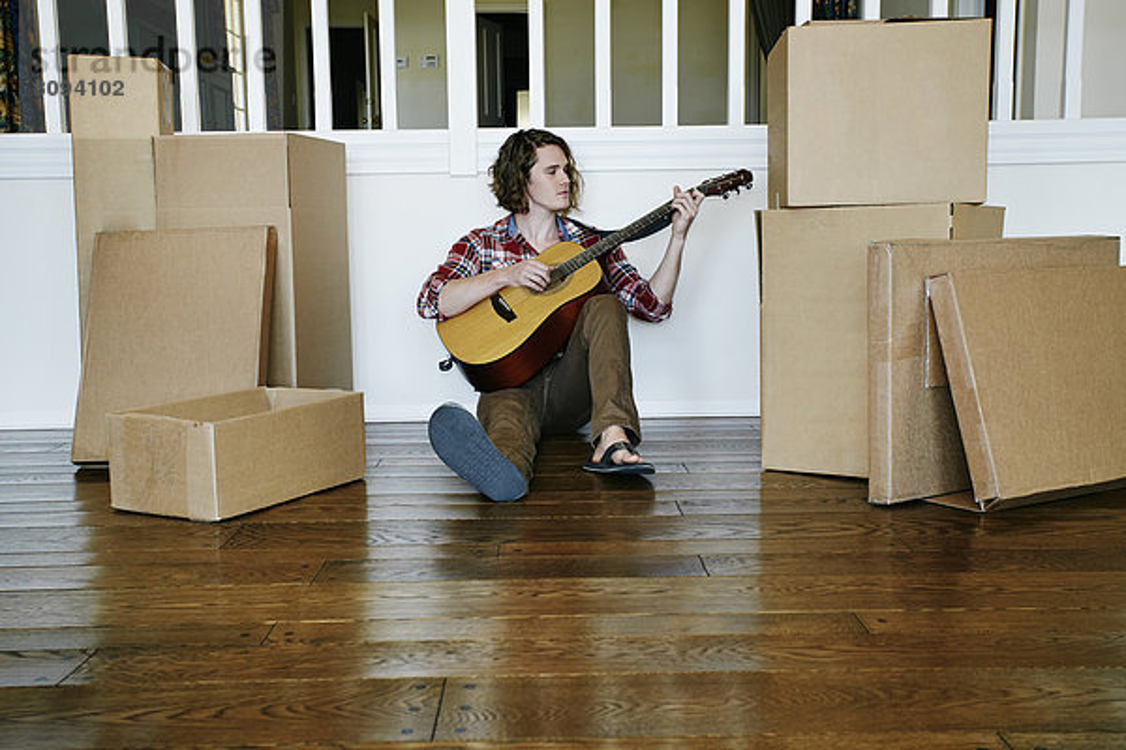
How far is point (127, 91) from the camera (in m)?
2.293
